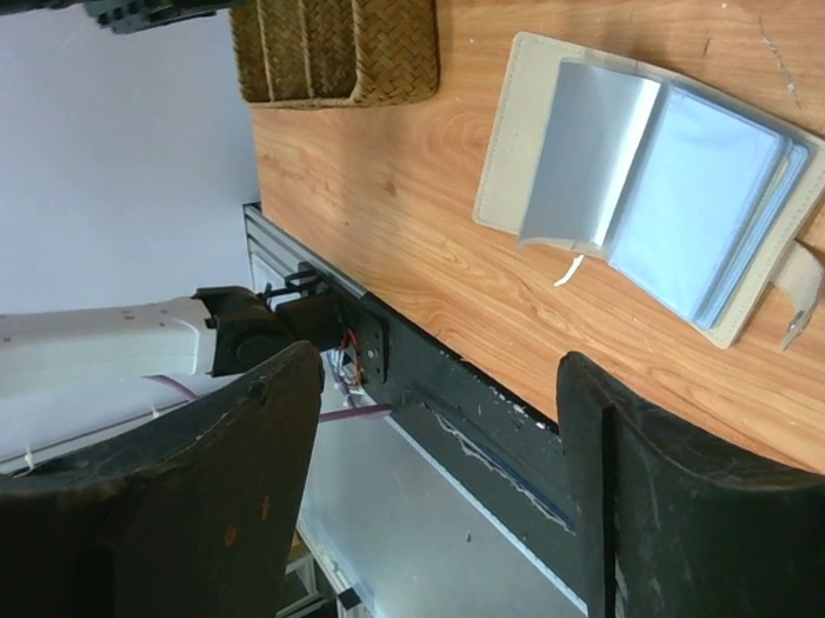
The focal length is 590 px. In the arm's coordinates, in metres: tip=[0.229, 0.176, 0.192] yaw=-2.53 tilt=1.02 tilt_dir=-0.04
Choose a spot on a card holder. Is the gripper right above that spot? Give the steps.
Card holder: pixel (785, 266)
Spot straight below the gripper: (770, 244)
Error right in the image ≈ 0.004 m
Error up in the image ≈ -0.009 m
Image right, in the arm's axes = (cos(yaw), sin(yaw)) = (cos(-2.53), sin(-2.53)) = (-0.819, -0.574)
Image up, in the arm's axes = (-sin(yaw), cos(yaw)) = (0.574, -0.819)
Move = error right · image right + error up · image up = 0.004 · (-0.819, -0.574) + (-0.009) · (0.574, -0.819) = (-0.008, 0.005) m
Target = tip + move = (0.229, 0.176) + (-0.008, 0.005) = (0.221, 0.181) m
Distance to move = √((-0.008)² + 0.005²) = 0.009 m
Lined up (within 0.02 m)? 0.009 < 0.02, so yes
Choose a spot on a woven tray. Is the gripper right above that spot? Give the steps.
Woven tray: pixel (334, 26)
Spot straight below the gripper: (770, 244)
Error right in the image ≈ -0.344 m
Error up in the image ≈ 0.107 m
Image right, in the arm's axes = (cos(yaw), sin(yaw)) = (cos(-2.53), sin(-2.53)) = (-0.819, -0.574)
Image up, in the arm's axes = (-sin(yaw), cos(yaw)) = (0.574, -0.819)
Move = error right · image right + error up · image up = -0.344 · (-0.819, -0.574) + 0.107 · (0.574, -0.819) = (0.343, 0.110) m
Target = tip + move = (0.229, 0.176) + (0.343, 0.110) = (0.572, 0.286) m
Distance to move = √(0.343² + 0.110²) = 0.360 m
Lined up (within 0.02 m)? 0.360 ≥ 0.02, so no
